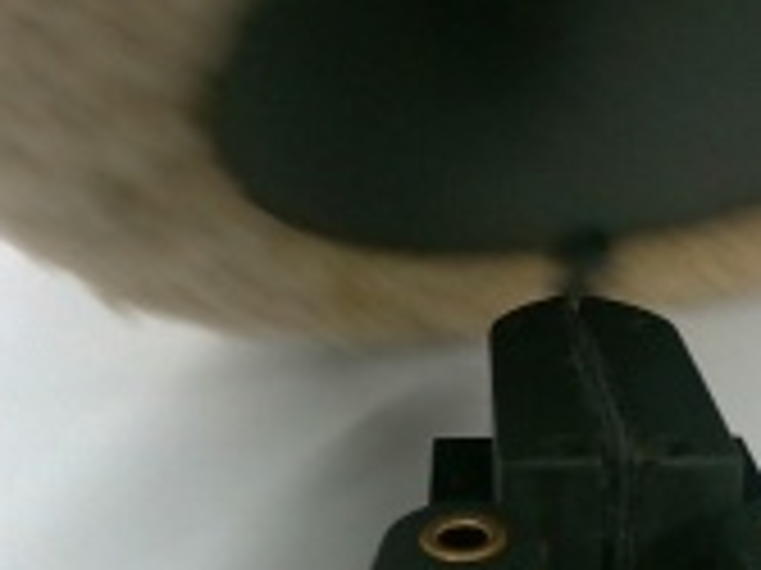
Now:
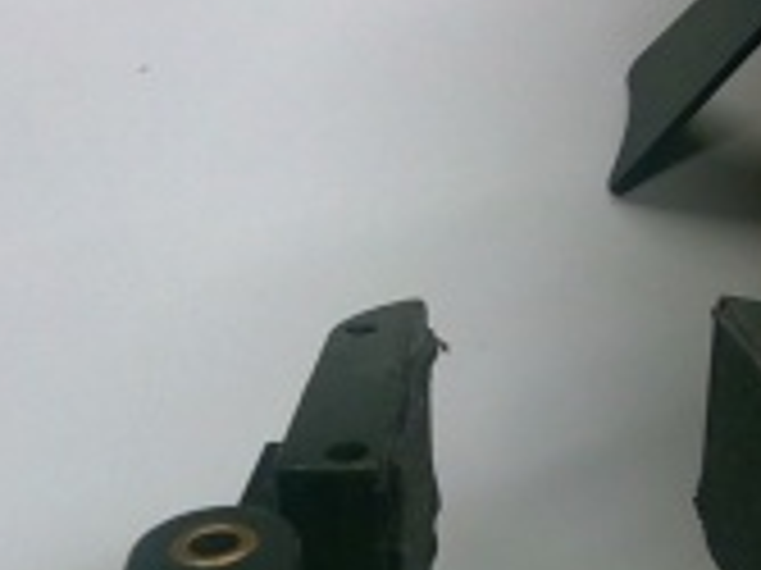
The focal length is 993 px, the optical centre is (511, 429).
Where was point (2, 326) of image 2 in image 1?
out of view
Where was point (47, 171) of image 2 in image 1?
out of view
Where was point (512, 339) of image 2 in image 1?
out of view
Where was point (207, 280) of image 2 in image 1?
out of view
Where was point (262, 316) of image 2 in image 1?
out of view
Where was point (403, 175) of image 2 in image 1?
out of view
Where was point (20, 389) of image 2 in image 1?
out of view
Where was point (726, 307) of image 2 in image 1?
on the gripper
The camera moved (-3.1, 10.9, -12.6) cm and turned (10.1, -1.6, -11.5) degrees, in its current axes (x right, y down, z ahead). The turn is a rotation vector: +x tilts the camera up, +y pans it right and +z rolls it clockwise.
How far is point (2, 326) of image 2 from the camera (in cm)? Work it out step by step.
Same point in image 1: out of view, so can't triangulate
Depth by eye ~ 18.9 cm
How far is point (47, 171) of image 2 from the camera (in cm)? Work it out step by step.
Same point in image 1: out of view, so can't triangulate
Depth by eye ~ 21.2 cm
